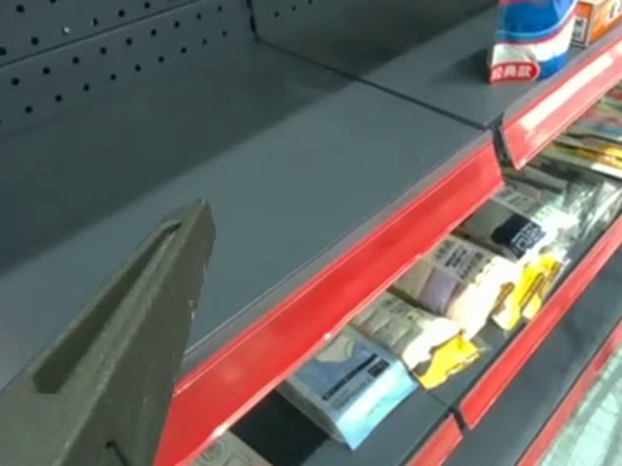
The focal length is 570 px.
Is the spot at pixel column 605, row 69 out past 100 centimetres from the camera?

no

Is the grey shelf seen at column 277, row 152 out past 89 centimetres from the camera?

no

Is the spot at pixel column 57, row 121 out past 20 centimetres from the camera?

yes

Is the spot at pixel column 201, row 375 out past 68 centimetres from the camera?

no

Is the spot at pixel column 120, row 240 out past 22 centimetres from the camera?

yes

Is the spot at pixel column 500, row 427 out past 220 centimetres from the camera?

no

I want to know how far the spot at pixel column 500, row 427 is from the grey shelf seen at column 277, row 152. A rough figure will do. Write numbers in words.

eighty-eight centimetres

